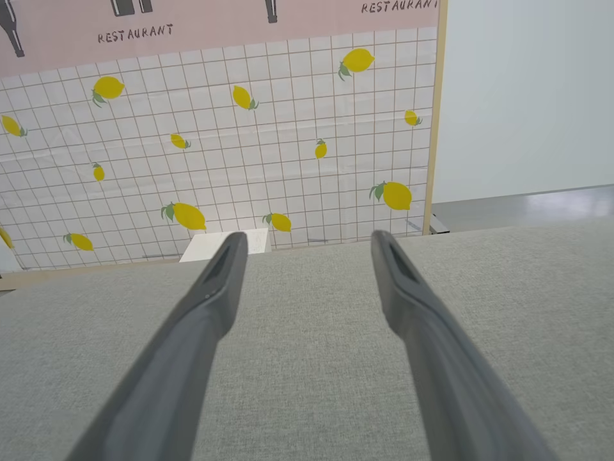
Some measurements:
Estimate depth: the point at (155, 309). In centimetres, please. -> 31.5
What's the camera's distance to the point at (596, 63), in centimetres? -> 94.2
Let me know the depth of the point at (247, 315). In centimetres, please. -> 29.3
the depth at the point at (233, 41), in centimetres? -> 69.2
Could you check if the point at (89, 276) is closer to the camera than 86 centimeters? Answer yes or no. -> Yes
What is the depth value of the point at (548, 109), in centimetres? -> 100.5
